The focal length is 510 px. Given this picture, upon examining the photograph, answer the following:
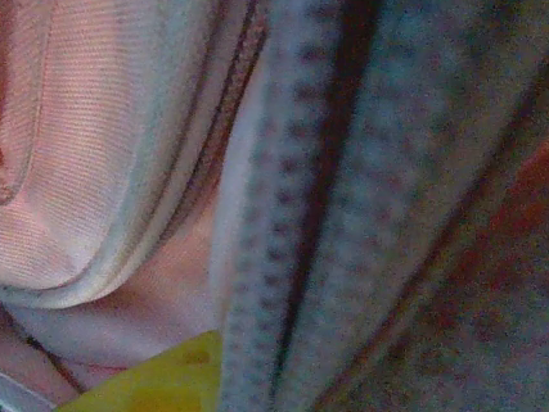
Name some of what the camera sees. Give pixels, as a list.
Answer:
- grey zipper tape (279, 247)

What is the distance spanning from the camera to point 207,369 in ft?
0.253

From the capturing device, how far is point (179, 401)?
0.073m

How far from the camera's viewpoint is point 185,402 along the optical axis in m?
0.072

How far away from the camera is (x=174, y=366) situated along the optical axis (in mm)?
77

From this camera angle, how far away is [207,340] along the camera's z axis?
0.087m

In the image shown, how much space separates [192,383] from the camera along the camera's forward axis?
0.074 meters
